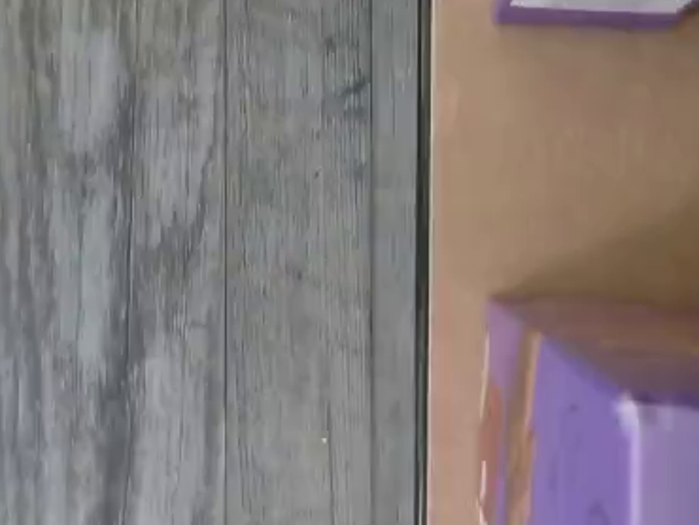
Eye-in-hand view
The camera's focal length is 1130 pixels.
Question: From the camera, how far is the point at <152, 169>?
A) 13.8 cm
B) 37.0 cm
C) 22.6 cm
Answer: B)

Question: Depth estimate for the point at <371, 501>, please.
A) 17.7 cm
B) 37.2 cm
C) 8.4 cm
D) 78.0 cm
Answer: B)

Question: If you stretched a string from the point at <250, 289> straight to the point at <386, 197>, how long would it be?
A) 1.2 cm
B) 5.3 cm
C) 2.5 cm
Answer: B)

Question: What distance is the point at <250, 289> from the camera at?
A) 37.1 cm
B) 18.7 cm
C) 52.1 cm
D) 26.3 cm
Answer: A)

